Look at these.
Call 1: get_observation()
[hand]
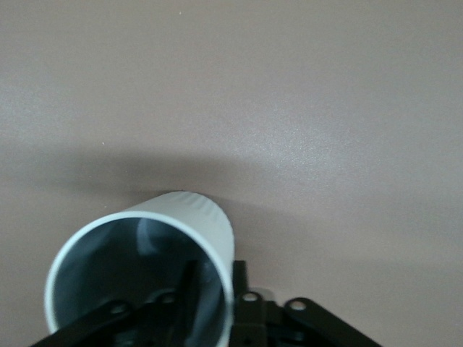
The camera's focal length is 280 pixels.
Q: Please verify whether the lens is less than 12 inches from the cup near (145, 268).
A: yes
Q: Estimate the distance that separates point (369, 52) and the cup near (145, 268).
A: About 8.8 inches, straight-line.
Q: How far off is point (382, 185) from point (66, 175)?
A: Around 9.4 inches.
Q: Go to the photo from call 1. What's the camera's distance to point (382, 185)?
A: I'd say 8.3 inches.
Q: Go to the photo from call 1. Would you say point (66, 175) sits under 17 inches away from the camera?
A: yes
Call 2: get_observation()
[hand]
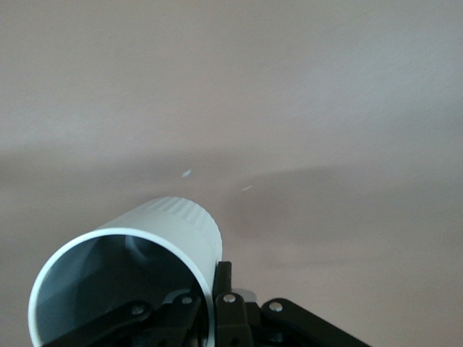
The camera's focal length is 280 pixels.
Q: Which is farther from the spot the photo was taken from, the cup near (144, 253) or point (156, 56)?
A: Point (156, 56) lies farther out.
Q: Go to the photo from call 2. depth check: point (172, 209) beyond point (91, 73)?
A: no
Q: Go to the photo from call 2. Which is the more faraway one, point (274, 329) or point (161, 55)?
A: Point (161, 55).
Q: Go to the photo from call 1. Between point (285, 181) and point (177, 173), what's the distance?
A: Straight line: 3.2 inches.
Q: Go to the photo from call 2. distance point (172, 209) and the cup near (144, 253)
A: Straight line: 2.4 inches.
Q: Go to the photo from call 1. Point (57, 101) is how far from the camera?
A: Point (57, 101) sits about 8.1 inches away.
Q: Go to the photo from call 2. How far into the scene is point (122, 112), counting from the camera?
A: It's about 12.2 inches away.
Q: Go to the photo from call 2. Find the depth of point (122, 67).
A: It's 11.9 inches away.
